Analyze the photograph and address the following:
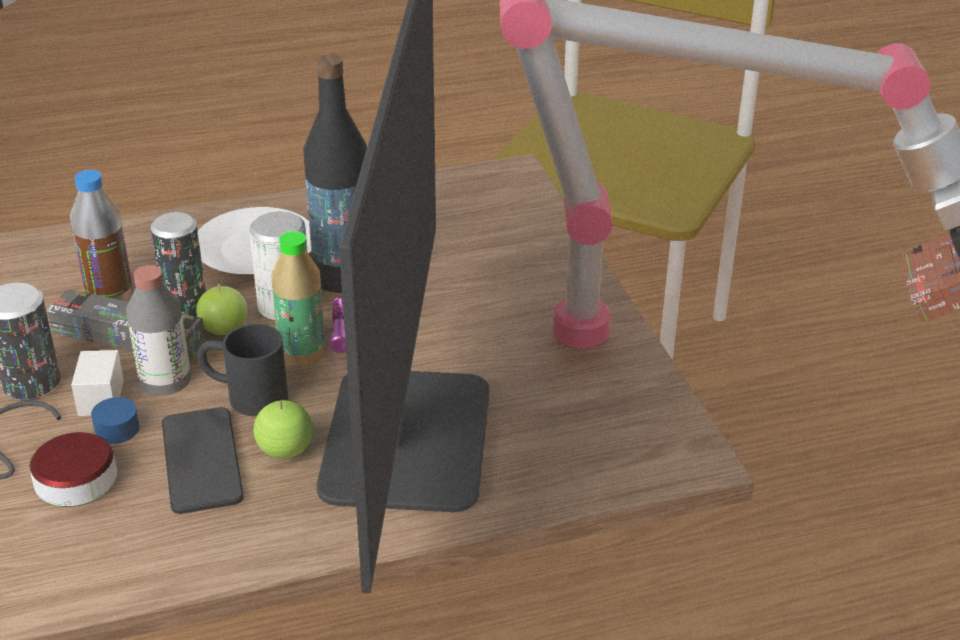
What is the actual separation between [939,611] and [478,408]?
1.225 m

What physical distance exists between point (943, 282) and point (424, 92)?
636 millimetres

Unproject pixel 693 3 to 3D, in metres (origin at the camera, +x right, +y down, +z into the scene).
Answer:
(0.413, -0.612, 2.701)

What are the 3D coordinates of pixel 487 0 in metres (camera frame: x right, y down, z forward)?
(0.024, -1.014, 4.434)

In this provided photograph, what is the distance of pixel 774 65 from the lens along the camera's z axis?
148.3 cm

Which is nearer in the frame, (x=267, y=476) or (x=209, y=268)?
(x=267, y=476)

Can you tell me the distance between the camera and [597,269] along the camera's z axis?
1611 millimetres

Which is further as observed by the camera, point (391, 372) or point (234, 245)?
point (234, 245)

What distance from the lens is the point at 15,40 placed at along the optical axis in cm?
417.9

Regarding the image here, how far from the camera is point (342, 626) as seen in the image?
7.756 feet

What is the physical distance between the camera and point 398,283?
4.381 feet

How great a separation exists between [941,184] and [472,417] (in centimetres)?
58.1

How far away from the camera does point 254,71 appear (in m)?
4.025

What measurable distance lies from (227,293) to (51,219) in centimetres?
189.3

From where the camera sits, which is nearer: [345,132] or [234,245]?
[345,132]

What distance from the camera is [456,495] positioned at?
4.735ft

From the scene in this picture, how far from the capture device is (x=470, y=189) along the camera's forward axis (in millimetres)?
1950

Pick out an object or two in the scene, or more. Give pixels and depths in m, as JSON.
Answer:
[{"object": "box", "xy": [96, 379], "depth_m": 1.535}, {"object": "can", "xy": [73, 469], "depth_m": 1.435}]
